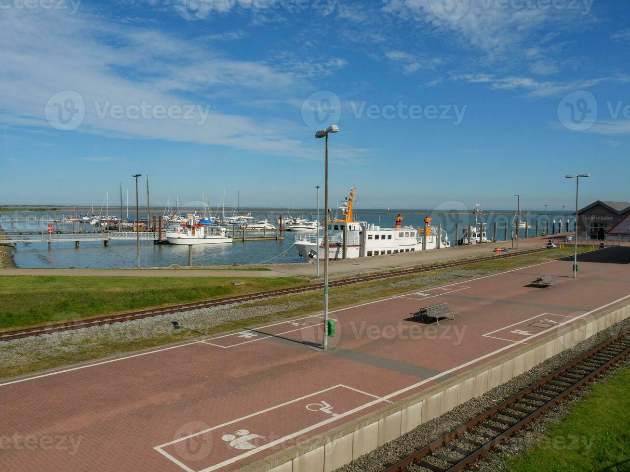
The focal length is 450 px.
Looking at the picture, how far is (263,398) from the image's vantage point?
40.0ft

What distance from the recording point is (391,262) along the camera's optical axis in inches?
1719

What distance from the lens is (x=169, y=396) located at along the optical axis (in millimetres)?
12234

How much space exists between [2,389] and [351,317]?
13.9 meters

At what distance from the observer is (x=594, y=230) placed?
73438mm

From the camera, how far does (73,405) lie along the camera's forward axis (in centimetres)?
1160

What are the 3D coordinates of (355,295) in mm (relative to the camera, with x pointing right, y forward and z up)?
(2465, 27453, -3698)

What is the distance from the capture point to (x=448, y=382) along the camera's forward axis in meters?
12.7

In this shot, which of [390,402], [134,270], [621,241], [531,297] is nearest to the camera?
[390,402]

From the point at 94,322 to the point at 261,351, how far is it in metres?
8.74

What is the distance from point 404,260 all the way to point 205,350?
105 ft

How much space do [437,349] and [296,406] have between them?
23.0 feet

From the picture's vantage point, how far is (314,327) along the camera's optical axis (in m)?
19.7

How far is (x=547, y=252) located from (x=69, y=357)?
5592 cm

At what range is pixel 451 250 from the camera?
192ft

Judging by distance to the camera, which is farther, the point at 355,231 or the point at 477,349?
the point at 355,231

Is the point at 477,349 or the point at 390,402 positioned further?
the point at 477,349

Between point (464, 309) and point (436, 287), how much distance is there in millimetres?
7042

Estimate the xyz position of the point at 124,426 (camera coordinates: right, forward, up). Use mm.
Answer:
(-4500, 10531, -4506)

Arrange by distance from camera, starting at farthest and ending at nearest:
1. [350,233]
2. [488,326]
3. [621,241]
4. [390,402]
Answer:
[621,241], [350,233], [488,326], [390,402]

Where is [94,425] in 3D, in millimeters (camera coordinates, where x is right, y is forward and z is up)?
(-5238, 10594, -4498)

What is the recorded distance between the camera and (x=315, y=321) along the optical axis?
2064 cm
